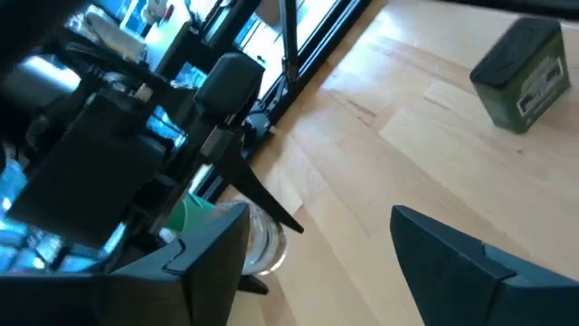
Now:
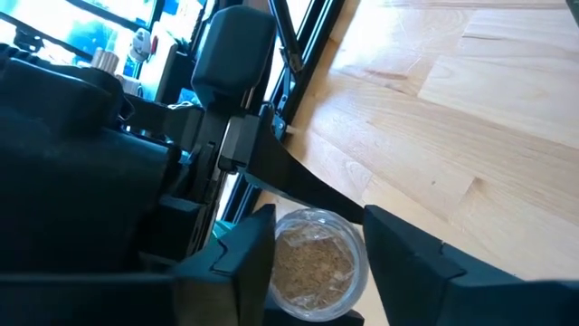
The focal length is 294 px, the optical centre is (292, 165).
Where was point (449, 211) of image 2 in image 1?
[374, 230]
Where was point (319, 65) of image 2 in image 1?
[312, 81]
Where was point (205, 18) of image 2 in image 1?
[223, 5]
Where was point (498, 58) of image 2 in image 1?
[441, 122]
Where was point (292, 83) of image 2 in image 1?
[285, 90]
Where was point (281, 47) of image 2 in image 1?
[283, 58]
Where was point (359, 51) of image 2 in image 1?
[346, 81]
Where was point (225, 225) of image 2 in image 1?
[195, 199]
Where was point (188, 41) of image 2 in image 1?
[202, 20]
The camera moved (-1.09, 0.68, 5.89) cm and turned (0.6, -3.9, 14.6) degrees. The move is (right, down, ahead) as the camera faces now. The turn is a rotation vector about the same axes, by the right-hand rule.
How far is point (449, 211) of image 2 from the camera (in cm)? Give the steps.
Same point in image 1: (374, 230)
Lens distortion: small
Corrected for the turn = (374, 230) rotated by (-0.6, 3.9, -14.6) degrees = (411, 209)
Shift in x = 411 - 449 = -38 px
Pixels from centre = 411 - 292 = 119 px
Depth = (focal length * move right - pixels from centre * move ahead) / shift = (294 * (-1.09) - 119 * 5.89) / (-38) = (-320.46 - 700.91) / (-38) = -1021.37 / (-38) = 26.9 cm
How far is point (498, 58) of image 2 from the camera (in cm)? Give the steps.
Same point in image 1: (441, 122)
Lens distortion: small
Corrected for the turn = (441, 122) rotated by (-0.6, 3.9, -14.6) degrees = (450, 84)
Shift in x = 450 - 498 = -48 px
Pixels from centre = 450 - 292 = 158 px
Depth = (focal length * move right - pixels from centre * move ahead) / shift = (294 * (-1.09) - 158 * 5.89) / (-48) = (-320.46 - 930.62) / (-48) = -1251.08 / (-48) = 26.1 cm
